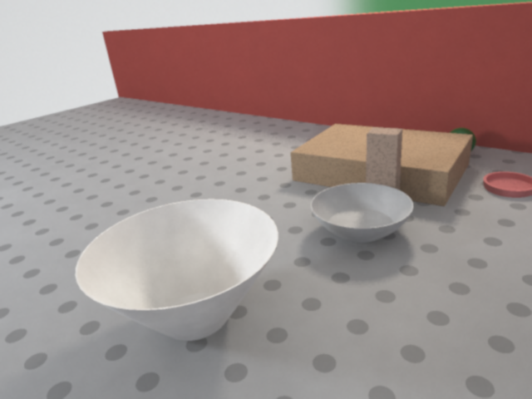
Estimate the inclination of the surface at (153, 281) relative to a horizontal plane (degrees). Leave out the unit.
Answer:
56
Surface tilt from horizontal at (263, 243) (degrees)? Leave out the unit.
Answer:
58
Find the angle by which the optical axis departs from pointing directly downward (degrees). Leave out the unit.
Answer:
64
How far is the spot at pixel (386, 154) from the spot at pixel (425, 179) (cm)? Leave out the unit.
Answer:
6
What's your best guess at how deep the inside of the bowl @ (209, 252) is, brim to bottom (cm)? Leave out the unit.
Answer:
7
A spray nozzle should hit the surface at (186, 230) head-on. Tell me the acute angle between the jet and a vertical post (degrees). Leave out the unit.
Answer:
57
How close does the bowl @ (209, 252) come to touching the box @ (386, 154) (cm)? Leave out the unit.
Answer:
18
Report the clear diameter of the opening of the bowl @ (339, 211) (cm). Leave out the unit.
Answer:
11
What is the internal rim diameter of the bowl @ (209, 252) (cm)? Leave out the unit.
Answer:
16
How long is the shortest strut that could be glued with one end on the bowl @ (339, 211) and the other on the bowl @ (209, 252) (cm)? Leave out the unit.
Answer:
9
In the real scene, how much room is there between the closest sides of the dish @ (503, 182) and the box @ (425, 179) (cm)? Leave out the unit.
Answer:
3
